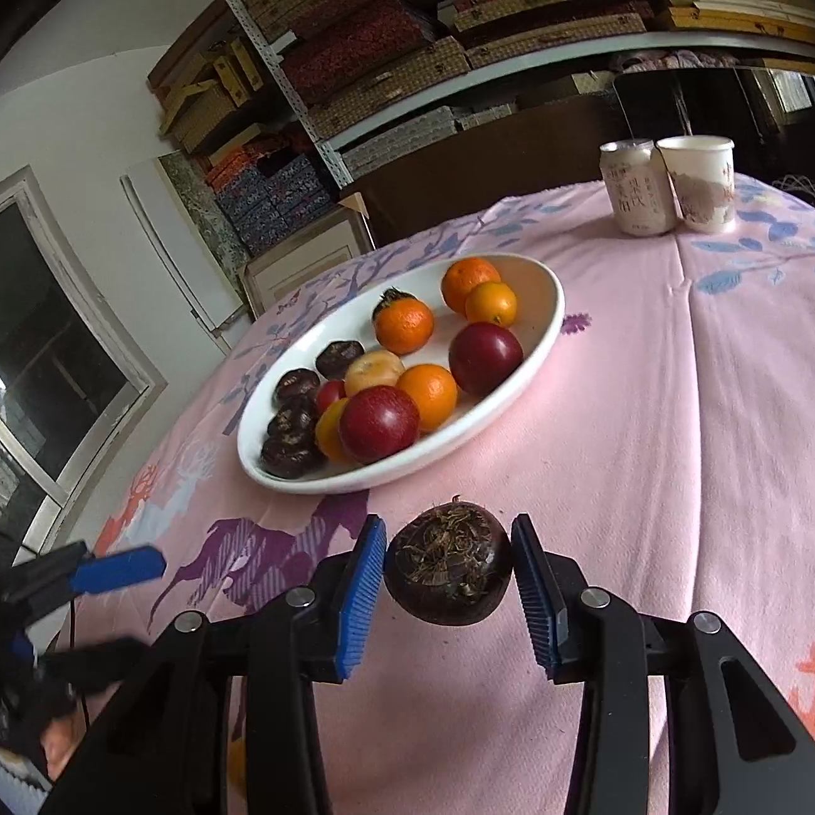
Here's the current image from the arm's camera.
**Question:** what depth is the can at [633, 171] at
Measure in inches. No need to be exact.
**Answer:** The can at [633, 171] sits about 10in away.

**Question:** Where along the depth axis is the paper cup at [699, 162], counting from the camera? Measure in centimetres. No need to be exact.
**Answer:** Its depth is about 21cm.

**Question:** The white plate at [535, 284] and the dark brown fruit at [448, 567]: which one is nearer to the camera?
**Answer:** It looks like the dark brown fruit is nearer.

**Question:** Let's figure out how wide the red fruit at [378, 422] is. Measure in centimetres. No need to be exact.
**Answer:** Approximately 4cm.

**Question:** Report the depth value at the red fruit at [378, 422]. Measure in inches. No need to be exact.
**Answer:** I'd estimate 7in.

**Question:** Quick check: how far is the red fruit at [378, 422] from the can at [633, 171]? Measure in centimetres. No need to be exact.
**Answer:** It comes to 30cm.

